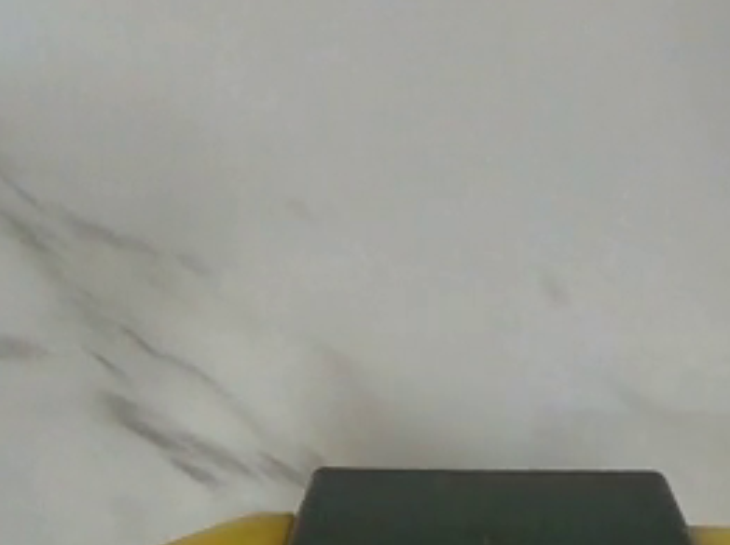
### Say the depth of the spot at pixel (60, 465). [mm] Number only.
137

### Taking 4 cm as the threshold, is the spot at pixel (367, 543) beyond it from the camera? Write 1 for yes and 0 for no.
1

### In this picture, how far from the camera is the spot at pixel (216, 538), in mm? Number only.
91

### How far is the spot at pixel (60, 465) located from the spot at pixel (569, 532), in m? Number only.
0.073

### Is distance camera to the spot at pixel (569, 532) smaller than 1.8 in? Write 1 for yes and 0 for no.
0

